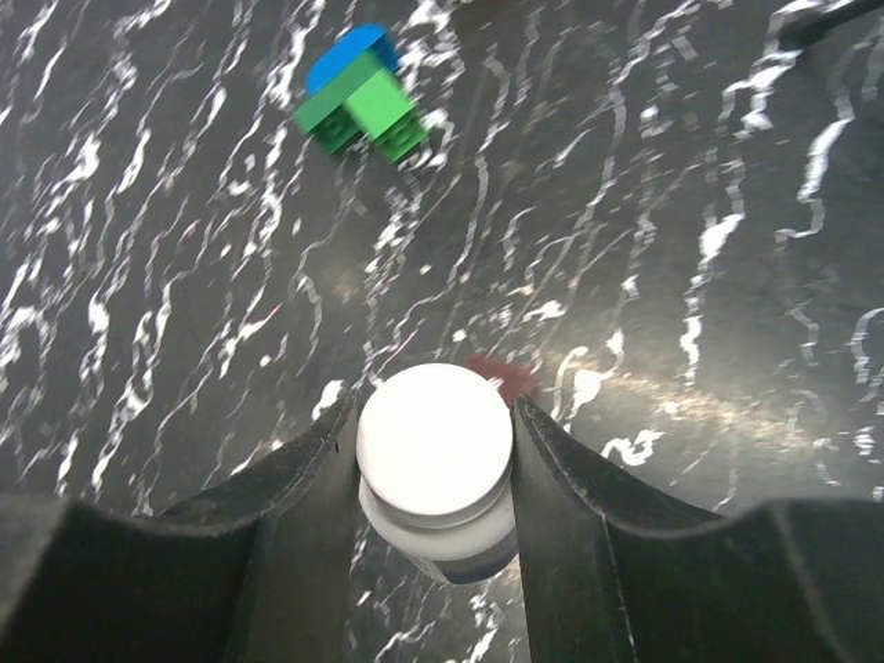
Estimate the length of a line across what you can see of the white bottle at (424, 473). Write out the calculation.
True span ≈ 3.5 cm
Edge pixels: (361, 476), (509, 471)
Apparent span = √((509 − 361)² + (476 − 471)²) = 148 px
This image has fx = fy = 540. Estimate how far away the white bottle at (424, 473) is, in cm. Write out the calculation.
Depth = focal length × true span ÷ apparent span = 540 × 3.5 ÷ 148 = 12.8 cm
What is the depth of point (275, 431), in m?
0.356
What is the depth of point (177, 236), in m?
0.407
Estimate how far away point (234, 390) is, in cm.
37.0
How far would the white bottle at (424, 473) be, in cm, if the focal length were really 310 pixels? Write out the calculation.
Depth = focal length × true span ÷ apparent span = 310 × 3.5 ÷ 148 = 7.3 cm
